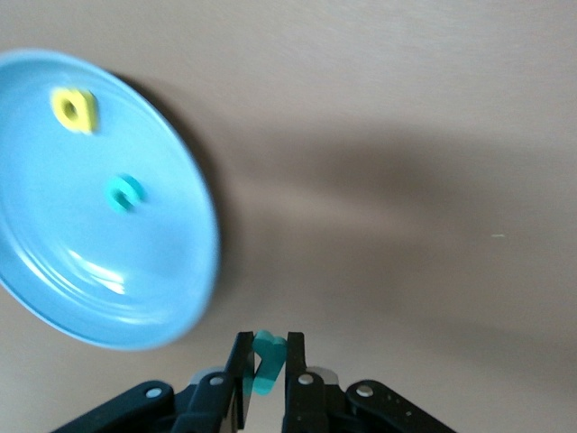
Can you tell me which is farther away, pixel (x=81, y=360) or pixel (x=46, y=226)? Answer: Pixel (x=81, y=360).
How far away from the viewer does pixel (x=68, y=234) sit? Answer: 256 mm.
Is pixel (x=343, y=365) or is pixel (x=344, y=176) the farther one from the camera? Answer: Pixel (x=343, y=365).
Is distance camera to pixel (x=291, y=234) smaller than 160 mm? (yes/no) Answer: No.
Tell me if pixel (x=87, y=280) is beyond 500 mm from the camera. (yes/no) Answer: No.
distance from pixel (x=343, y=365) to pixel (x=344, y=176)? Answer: 136 mm.
